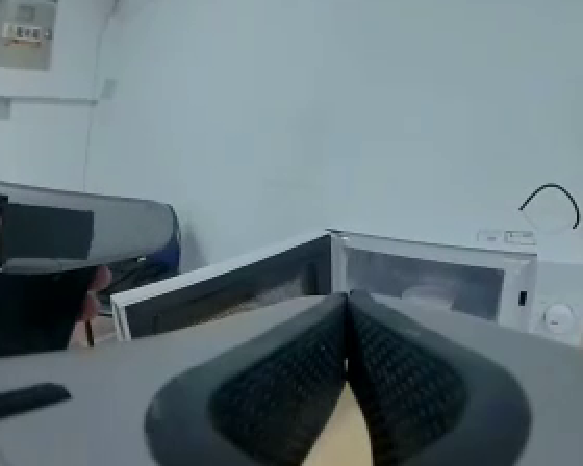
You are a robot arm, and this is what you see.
How far off is point (369,365) from whoever took this picture, in centimetres? Just the number.
10.8
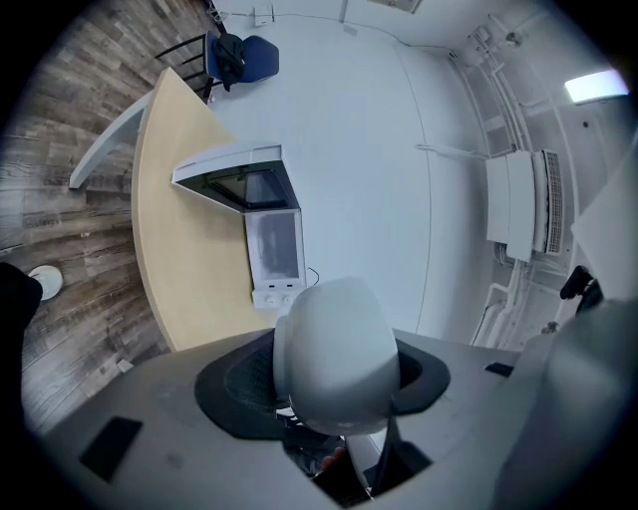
How far off is point (427,220) from whoever took this picture, in centimetres? Just the number.
114.2
